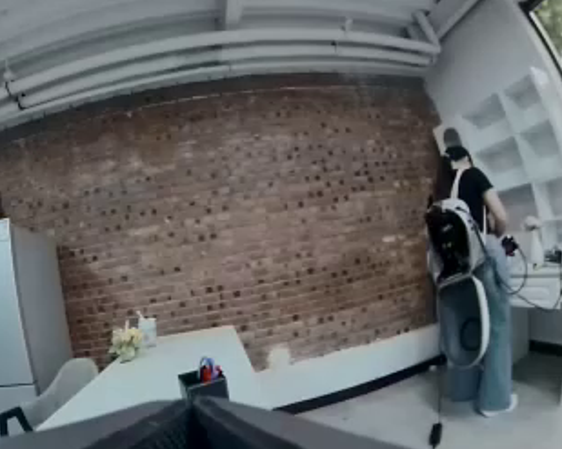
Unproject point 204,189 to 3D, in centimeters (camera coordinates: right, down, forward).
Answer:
(-51.7, -24.8, 185.5)

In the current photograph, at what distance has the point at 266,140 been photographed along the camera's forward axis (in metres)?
2.07

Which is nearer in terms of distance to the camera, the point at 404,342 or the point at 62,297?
the point at 62,297

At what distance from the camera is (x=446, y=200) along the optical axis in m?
1.54

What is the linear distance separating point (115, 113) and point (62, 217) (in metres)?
0.89

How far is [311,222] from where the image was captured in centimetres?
204.4

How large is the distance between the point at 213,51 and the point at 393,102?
1.66m

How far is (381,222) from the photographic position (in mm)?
2222

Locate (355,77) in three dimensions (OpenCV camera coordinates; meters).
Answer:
(0.719, -1.320, 2.464)

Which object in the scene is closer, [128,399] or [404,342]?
[128,399]

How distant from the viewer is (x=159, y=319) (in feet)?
5.23

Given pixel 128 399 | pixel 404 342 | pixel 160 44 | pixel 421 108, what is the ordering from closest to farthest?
pixel 128 399 → pixel 160 44 → pixel 404 342 → pixel 421 108

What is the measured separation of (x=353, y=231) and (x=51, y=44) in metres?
2.67

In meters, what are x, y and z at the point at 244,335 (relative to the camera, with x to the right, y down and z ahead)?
(-0.219, 0.742, 1.743)

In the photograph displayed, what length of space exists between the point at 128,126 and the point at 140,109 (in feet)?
0.55

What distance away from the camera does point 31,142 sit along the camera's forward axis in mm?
1518

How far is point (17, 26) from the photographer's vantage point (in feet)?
3.60

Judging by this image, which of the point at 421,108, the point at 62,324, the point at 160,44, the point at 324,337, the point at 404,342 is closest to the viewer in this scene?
the point at 62,324

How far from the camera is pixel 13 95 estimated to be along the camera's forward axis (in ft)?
4.16

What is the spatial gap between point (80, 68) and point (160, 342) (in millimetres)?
1811

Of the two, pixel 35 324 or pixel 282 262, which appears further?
pixel 282 262

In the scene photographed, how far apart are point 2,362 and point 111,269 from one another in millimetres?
897

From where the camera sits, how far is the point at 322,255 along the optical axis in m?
2.02
